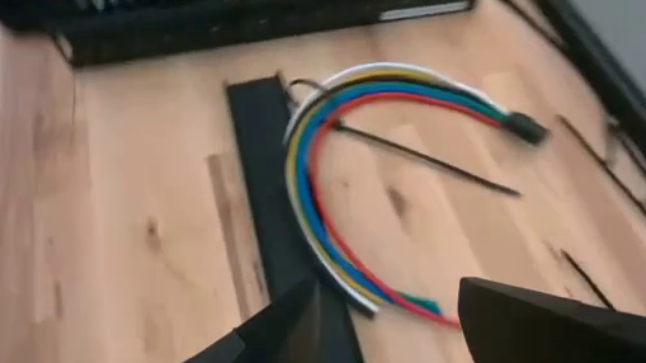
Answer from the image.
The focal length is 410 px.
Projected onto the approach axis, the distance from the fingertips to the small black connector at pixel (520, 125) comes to 25.9 centimetres.
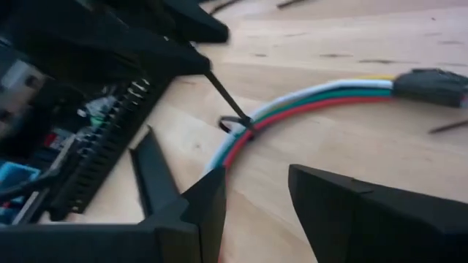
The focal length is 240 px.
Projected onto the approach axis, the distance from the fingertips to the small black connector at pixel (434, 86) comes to 3.6 centimetres.
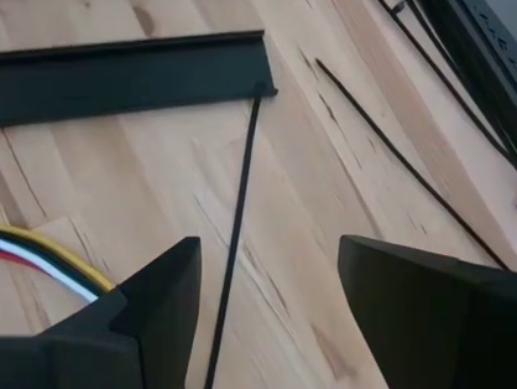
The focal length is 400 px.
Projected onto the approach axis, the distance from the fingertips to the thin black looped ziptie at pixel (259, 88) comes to 20.3 centimetres.
